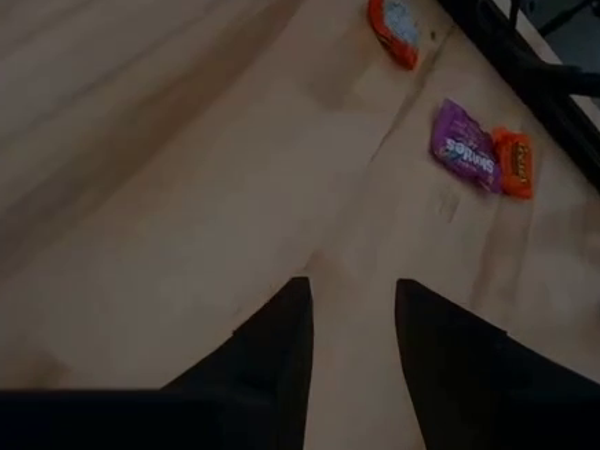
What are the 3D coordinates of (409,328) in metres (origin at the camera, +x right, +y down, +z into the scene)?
(0.023, 0.022, 0.092)

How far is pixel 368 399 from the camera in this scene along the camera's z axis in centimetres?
27.6

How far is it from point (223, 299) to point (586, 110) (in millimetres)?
628

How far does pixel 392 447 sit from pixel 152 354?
0.16 meters

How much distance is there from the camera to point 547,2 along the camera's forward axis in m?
2.59

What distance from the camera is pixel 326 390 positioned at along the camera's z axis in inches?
10.37

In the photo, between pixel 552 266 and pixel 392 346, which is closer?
pixel 392 346

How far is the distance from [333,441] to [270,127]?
203 mm

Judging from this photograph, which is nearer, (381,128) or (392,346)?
(392,346)

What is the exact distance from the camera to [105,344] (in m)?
0.21

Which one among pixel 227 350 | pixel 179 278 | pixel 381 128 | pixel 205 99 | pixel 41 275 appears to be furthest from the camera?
pixel 381 128

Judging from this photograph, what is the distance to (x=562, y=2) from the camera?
2.43 meters

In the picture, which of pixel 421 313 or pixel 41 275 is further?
pixel 41 275

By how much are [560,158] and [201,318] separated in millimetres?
498

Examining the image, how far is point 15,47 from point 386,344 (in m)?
0.28

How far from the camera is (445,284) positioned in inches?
13.75

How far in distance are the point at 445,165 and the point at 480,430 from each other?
36.6 centimetres

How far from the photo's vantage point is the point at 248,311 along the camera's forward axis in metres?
0.26

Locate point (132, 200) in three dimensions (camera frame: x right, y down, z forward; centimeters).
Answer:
(-8.9, -1.3, 24.1)

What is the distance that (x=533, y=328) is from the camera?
39.2 cm

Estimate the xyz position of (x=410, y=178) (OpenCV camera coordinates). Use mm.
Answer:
(93, -39, 370)

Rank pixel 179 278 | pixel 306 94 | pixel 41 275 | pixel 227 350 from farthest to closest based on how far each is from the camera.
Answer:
1. pixel 306 94
2. pixel 179 278
3. pixel 41 275
4. pixel 227 350

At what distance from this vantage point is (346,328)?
0.937 ft
